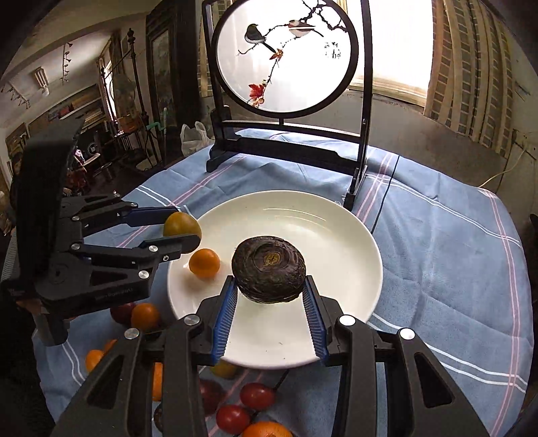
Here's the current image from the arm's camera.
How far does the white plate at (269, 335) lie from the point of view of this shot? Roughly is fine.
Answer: ~19 cm
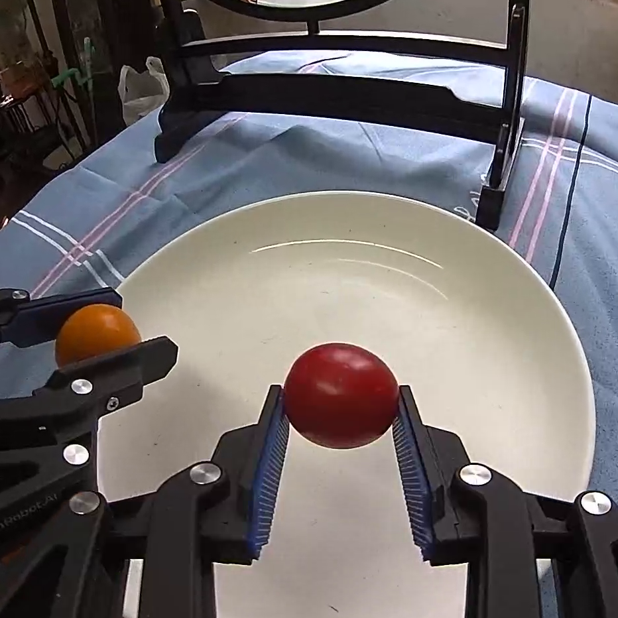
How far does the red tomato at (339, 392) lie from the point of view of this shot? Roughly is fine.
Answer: ~10 cm
